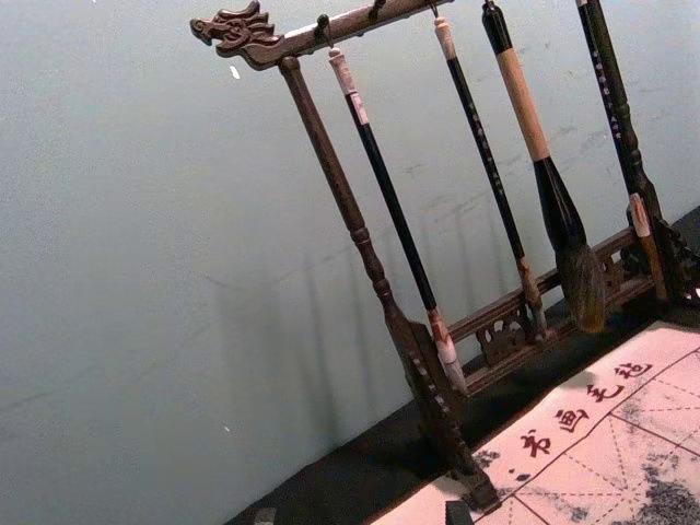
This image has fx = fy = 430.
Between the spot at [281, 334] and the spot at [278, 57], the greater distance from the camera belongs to the spot at [281, 334].
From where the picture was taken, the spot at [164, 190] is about 0.35 m away.
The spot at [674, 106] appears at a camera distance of 0.51 m.
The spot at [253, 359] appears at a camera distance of 0.39 m.
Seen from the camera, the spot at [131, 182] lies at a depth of 0.34 m.
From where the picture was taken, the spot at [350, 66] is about 0.38 m away.
